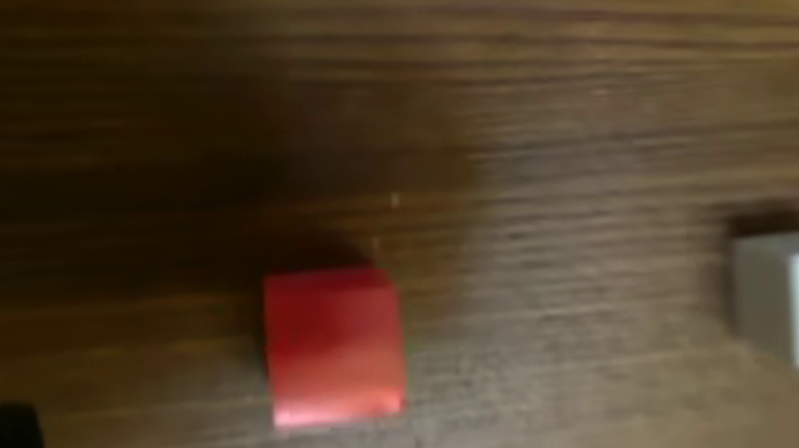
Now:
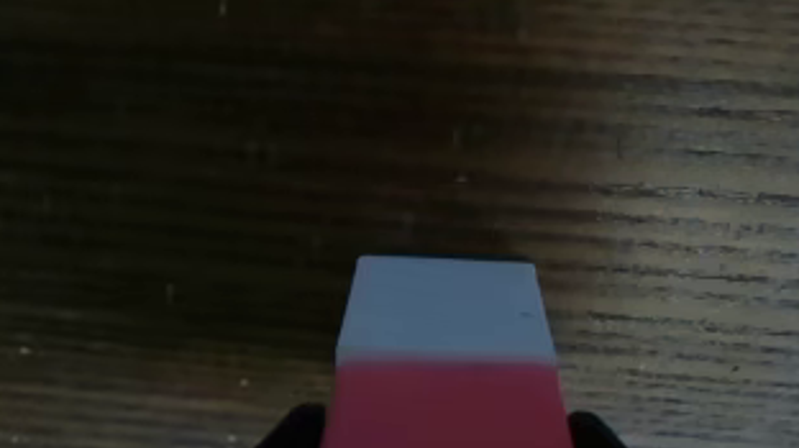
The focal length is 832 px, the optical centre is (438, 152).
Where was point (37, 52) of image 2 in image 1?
[552, 147]
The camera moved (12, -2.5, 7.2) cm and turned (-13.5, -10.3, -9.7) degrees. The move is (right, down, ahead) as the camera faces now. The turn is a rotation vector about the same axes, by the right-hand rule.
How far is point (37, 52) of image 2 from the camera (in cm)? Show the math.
Match in image 1: (552, 147)
Lens distortion: small
With the camera's turn undone = (552, 147) rotated by (13.5, 10.3, 9.7) degrees = (732, -23)
Parallax in x = 732 - 37 = 695 px
Pixels from centre = 732 - 438 = 294 px
Depth = (focal length × move right - pixels from centre × move ahead) / parallax = (832 × 12 - 294 × 7.2) / 695 = (9984 - 2116.8) / 695 = 7867.2 / 695 = 11.3 cm
